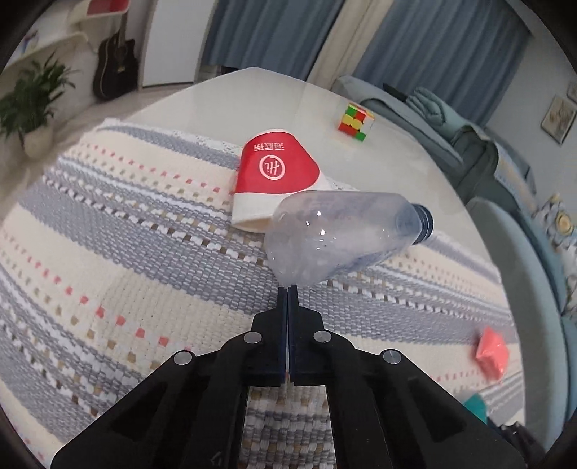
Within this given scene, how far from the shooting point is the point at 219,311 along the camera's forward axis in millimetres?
112

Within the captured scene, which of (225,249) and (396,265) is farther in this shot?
(396,265)

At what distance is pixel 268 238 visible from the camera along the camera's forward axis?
5.27 inches

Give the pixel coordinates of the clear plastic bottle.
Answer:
(339, 235)

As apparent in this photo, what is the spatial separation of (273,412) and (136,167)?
0.677 feet

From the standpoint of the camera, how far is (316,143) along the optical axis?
300 millimetres

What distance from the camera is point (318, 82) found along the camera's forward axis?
1.54m

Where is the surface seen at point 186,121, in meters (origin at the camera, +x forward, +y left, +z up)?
(0.233, 0.130, 0.149)

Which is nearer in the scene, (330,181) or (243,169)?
(243,169)

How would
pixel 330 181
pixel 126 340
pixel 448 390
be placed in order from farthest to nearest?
1. pixel 330 181
2. pixel 448 390
3. pixel 126 340

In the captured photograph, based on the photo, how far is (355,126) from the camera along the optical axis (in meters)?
0.37

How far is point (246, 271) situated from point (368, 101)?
0.93 metres

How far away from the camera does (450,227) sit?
0.995 feet

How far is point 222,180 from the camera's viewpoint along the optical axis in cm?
18.0

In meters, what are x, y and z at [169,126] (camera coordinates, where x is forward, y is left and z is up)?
(0.214, 0.142, 0.134)

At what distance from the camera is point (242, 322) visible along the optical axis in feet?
0.37

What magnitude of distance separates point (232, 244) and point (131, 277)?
6.9 cm

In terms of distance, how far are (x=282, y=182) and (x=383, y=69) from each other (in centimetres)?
202.8
